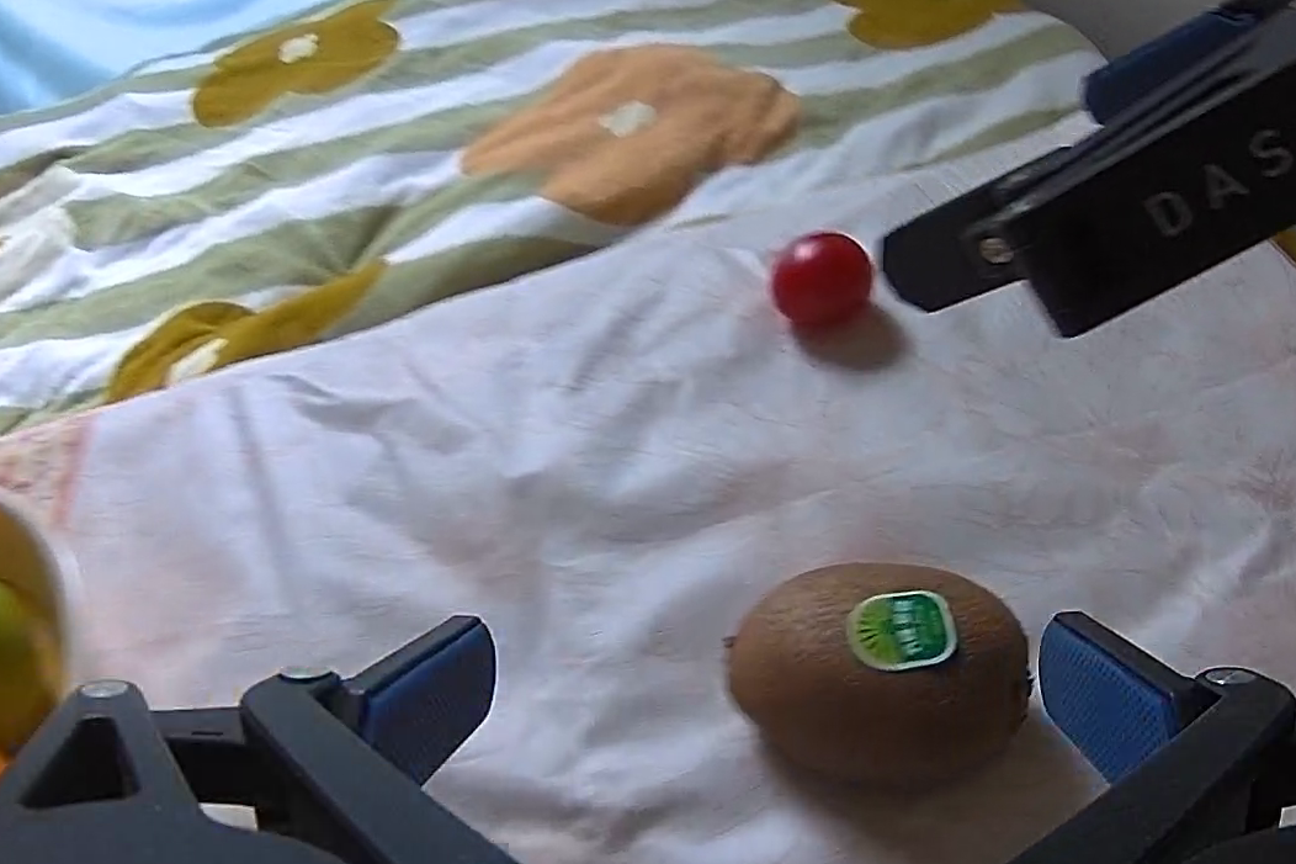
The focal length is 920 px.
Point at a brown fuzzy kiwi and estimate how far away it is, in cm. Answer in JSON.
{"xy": [877, 688], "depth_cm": 17.3}
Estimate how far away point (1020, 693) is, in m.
0.183
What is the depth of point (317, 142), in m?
0.771
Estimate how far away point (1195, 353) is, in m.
0.277
